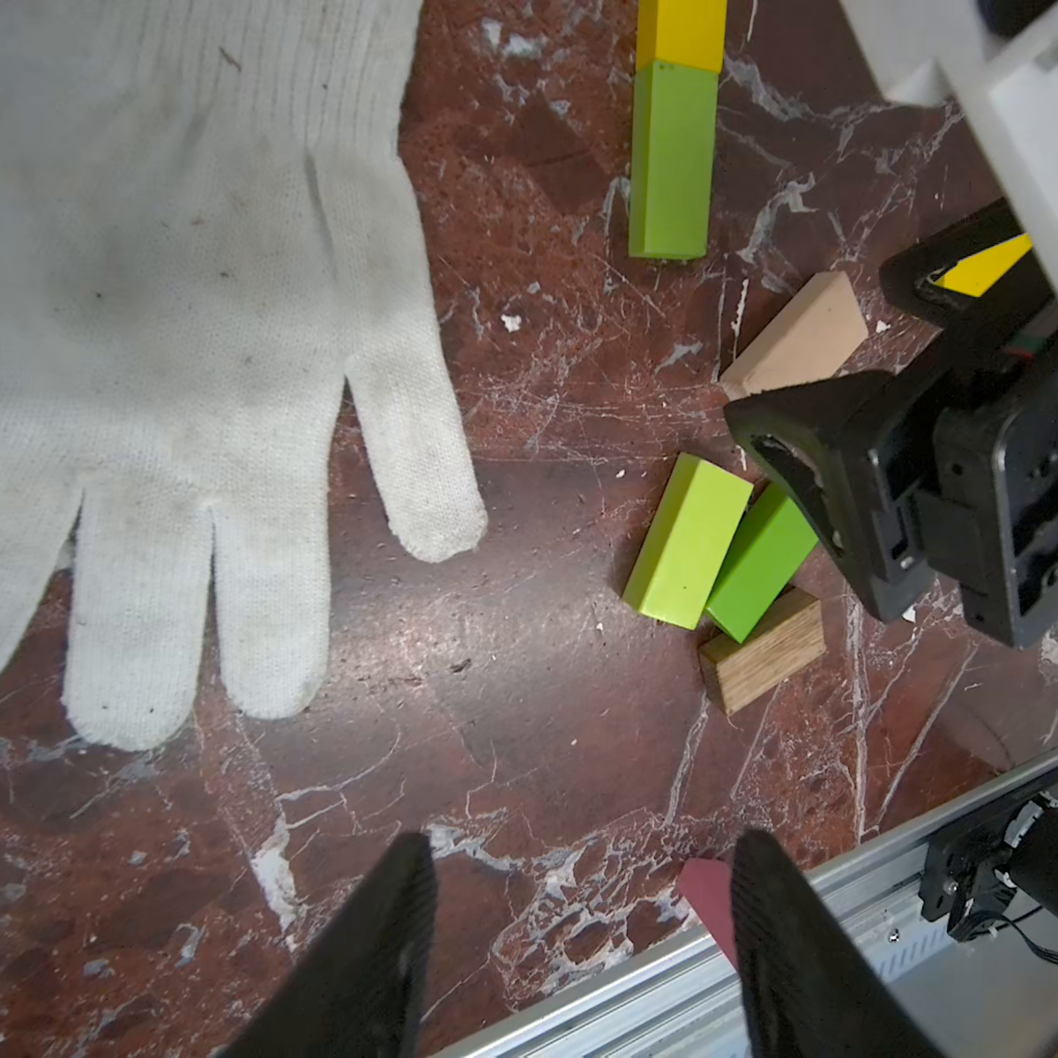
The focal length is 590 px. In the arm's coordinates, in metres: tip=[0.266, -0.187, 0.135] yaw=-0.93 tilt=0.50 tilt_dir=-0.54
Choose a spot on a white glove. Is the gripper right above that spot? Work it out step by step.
White glove: pixel (108, 322)
Going straight down, the gripper lands at: (418, 588)
Error right in the image ≈ -0.069 m
Error up in the image ≈ 0.080 m
Image right, in the arm's axes = (cos(yaw), sin(yaw)) = (cos(-0.93), sin(-0.93)) = (0.598, -0.802)
Image up, in the arm's axes = (-sin(yaw), cos(yaw)) = (0.802, 0.598)
Move = error right · image right + error up · image up = -0.069 · (0.598, -0.802) + 0.080 · (0.802, 0.598) = (0.023, 0.103) m
Goal = tip + move = (0.266, -0.187) + (0.023, 0.103) = (0.289, -0.084) m
Length of the move = √(0.023² + 0.103²) = 0.106 m
Lined up (within 0.02 m)? 0.106 ≥ 0.02, so no
